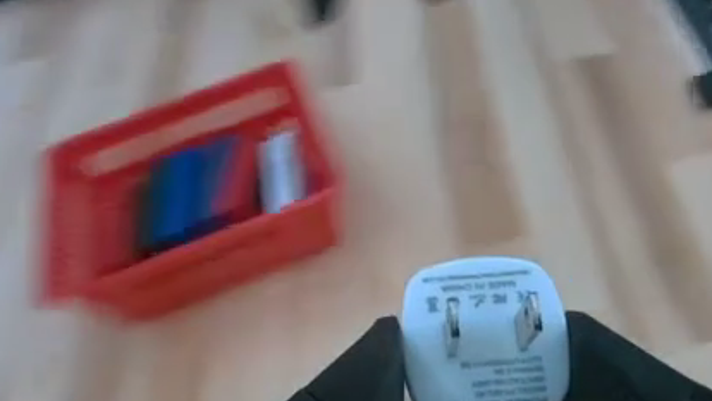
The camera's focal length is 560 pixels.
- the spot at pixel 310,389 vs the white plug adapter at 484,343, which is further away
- That's the white plug adapter at 484,343.
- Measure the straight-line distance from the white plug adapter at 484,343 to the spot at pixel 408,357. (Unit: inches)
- About 0.5 inches, straight-line.
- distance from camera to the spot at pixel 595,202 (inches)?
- Roughly 11.8 inches from the viewpoint.
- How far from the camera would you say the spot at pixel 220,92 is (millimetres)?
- The camera is 342 millimetres from the spot at pixel 220,92.
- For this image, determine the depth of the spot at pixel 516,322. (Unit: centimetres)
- About 9.4 centimetres from the camera.
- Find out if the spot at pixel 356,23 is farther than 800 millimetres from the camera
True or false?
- false
